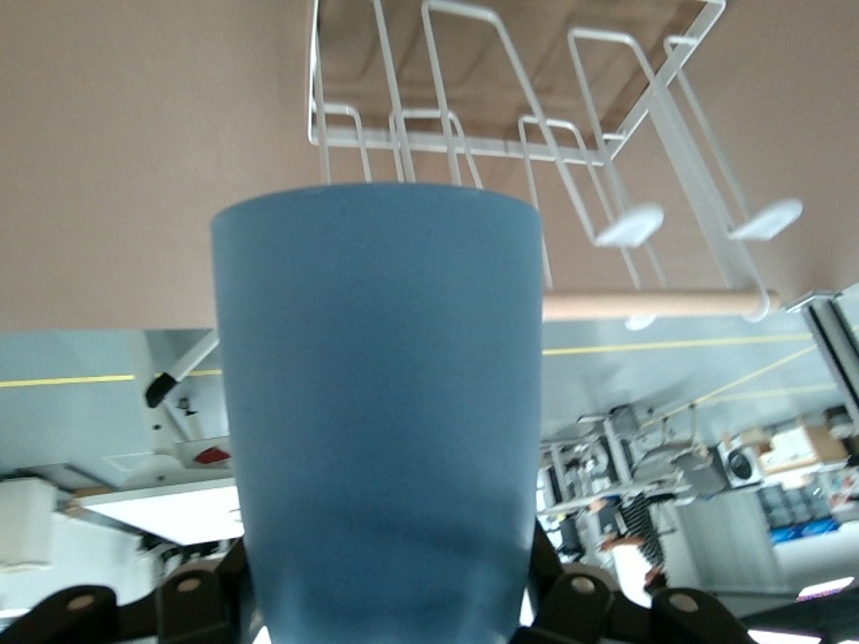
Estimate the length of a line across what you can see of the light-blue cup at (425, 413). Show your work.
Actual span ≈ 6.2 cm
Edge pixels: (228, 413), (540, 413)
Span in the image = 540 − 228 = 312 px
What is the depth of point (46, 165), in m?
0.330
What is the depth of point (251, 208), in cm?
8.7
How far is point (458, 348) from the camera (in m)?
0.090
